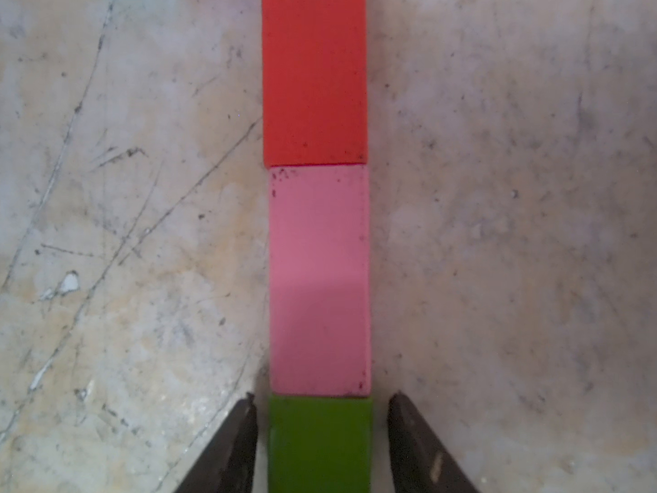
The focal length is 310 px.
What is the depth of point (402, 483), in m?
0.084
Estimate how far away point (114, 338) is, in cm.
10.4
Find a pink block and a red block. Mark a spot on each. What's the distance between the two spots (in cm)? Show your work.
Pink block: pixel (320, 197), depth ≈ 8.6 cm
Red block: pixel (314, 25), depth ≈ 8.6 cm
Difference in the image plane ≈ 4.5 cm
Depth difference = 8.6 - 8.6 = 0.0 cm
Distance = √(difference in the image plane² + depth difference²) = √(4.5² + 0.0²) = 4.5 cm
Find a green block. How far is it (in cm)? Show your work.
Location: (320, 430)
Opposite edges: (269, 452), (370, 456)
Span in pixels = √((370 - 269)² + (456 - 452)²) = 101 px
True span ≈ 2.9 cm
Depth = focal length × true span / span in pixels = 310 × 2.9 / 101 = 8.9 cm
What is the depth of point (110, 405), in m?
0.104
